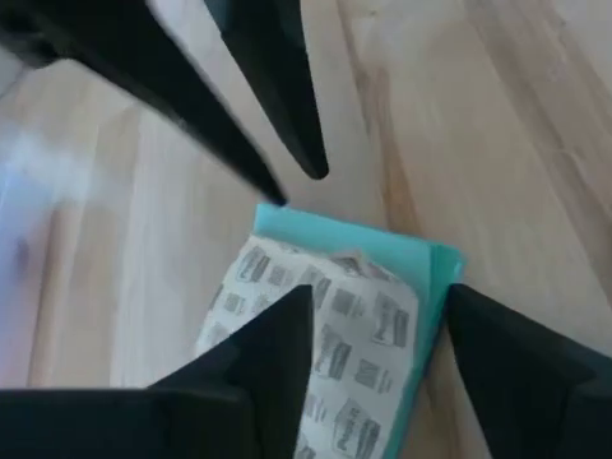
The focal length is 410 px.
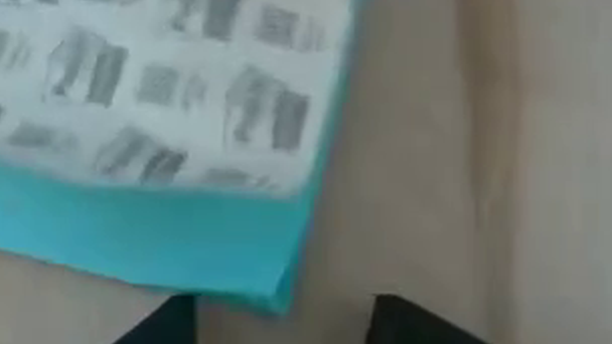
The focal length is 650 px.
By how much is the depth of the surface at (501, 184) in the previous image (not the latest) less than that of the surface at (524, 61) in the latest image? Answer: 0.021m
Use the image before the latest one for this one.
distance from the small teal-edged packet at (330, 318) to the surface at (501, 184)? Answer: 0.055m
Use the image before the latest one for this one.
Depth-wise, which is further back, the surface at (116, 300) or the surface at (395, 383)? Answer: the surface at (116, 300)
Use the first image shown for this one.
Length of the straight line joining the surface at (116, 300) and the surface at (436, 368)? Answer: 0.152m
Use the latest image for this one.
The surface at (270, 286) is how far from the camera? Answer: 0.101m
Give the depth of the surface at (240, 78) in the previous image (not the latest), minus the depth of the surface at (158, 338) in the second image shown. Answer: 0.112m
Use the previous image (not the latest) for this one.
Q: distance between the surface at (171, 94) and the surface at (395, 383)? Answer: 0.084m
